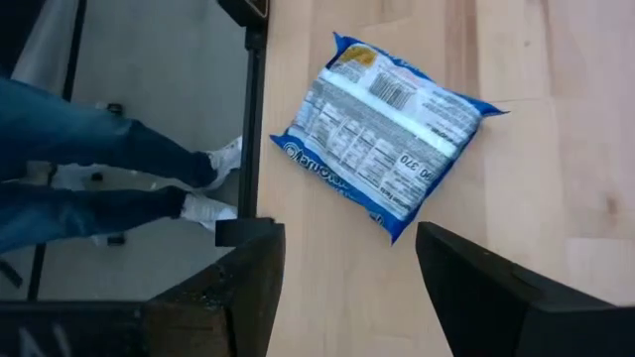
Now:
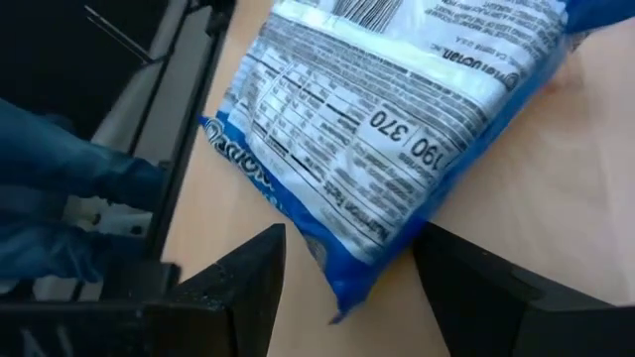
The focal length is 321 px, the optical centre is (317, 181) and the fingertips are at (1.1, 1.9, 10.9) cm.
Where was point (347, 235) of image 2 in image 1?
[394, 211]
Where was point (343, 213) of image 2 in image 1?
[392, 202]
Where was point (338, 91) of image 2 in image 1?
[381, 141]
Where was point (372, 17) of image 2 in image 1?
[393, 100]
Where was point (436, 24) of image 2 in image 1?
[427, 112]
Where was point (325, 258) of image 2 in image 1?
[384, 220]
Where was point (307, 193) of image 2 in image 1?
[371, 192]
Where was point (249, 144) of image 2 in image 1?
[327, 163]
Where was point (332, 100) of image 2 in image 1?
[378, 146]
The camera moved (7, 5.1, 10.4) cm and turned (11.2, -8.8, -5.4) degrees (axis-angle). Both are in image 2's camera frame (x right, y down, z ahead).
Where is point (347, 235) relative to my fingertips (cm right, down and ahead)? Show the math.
Match in image 1: (394, 211)
Lens distortion: small
With the camera's turn undone = (394, 211) rotated by (-11.2, 8.8, 5.4) degrees = (447, 290)
Parallax in x = 447 - 347 = 100 px
Pixels from centre = 447 - 317 = 130 px
Depth = (focal length * move right - pixels from centre * move ahead) / parallax = (321 * 7 - 130 * 10.4) / 100 = (2247 - 1352) / 100 = 895 / 100 = 8.9 cm
Right of the camera = (x - centre x) * depth / focal length = (347 - 317) * 8.9 / 321 = 0.8 cm
Down from the camera = (y - centre y) * depth / focal length = (235 - 181) * 8.9 / 321 = 1.5 cm
From the fingertips = (right, down, depth) - fingertips = (0.8, 1.5, 8.9) - (1.1, 1.9, 10.9) = (-0.3, -0.4, -2.0) cm
If I closed now, would that point be between the fingertips? yes
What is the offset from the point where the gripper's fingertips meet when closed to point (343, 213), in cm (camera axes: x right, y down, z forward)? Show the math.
Match in image 1: (392, 202)
Lens distortion: small
With the camera's turn undone = (392, 202) rotated by (-11.2, 8.8, 5.4) degrees = (445, 280)
Parallax in x = 445 - 343 = 102 px
Pixels from centre = 445 - 317 = 128 px
Depth = (focal length * move right - pixels from centre * move ahead) / parallax = (321 * 7 - 128 * 10.4) / 102 = (2247 - 1331.2) / 102 = 915.8 / 102 = 9.0 cm
Right of the camera = (x - centre x) * depth / focal length = (343 - 317) * 9.0 / 321 = 0.7 cm
Down from the camera = (y - centre y) * depth / focal length = (213 - 181) * 9.0 / 321 = 0.9 cm
From the fingertips = (right, down, depth) - fingertips = (0.7, 0.9, 9.0) - (1.1, 1.9, 10.9) = (-0.4, -1.0, -1.9) cm
If I closed now, would that point be between the fingertips? maybe
